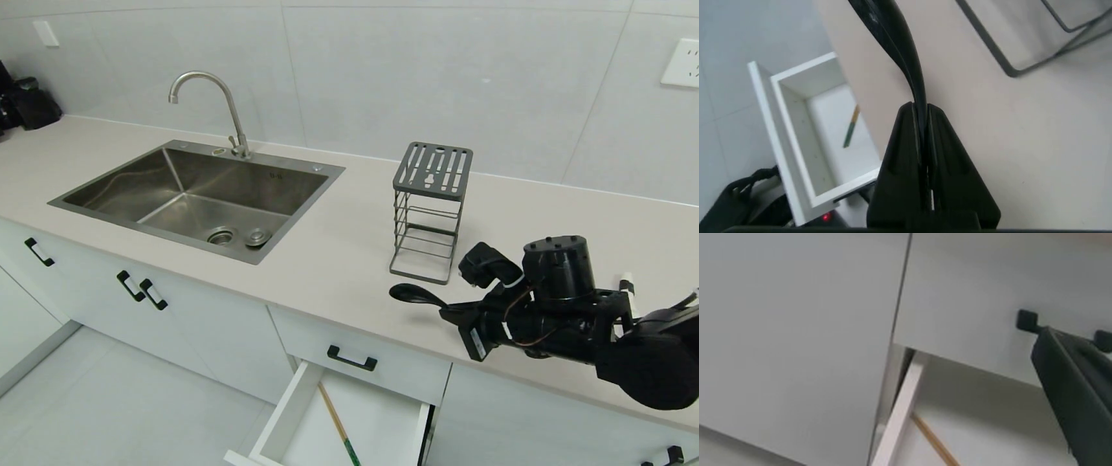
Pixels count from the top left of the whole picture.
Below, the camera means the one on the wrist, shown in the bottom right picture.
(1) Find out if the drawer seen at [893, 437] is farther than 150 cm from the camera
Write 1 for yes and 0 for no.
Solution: 0
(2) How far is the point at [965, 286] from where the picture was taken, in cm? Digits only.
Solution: 59.7
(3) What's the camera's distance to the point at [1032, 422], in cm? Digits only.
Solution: 86.3
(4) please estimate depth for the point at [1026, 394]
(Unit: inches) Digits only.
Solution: 35.3
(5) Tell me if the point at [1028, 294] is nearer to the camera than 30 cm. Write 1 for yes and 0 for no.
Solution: 0
